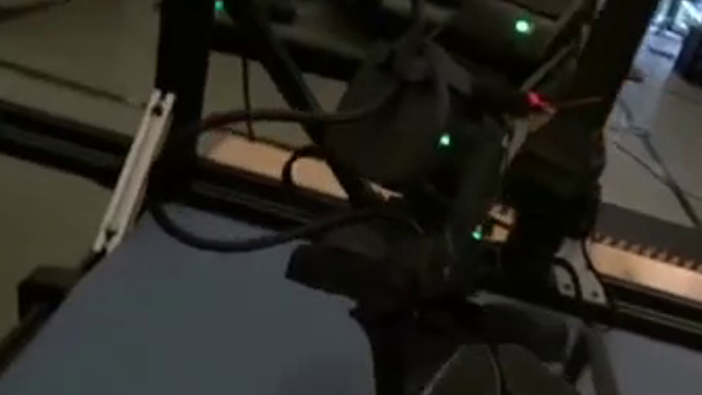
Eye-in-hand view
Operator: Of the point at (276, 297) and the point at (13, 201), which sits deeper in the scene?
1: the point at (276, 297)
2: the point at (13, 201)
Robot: 2: the point at (13, 201)
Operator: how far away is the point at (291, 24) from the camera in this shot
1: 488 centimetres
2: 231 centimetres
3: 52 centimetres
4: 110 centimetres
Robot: 4: 110 centimetres
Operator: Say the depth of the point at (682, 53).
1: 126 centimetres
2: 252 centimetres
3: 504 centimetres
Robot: 3: 504 centimetres
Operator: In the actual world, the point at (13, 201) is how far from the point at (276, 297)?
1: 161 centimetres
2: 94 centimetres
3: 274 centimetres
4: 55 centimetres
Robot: 1: 161 centimetres
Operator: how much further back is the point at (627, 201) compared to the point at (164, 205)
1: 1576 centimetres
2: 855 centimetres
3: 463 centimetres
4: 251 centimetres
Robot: 4: 251 centimetres
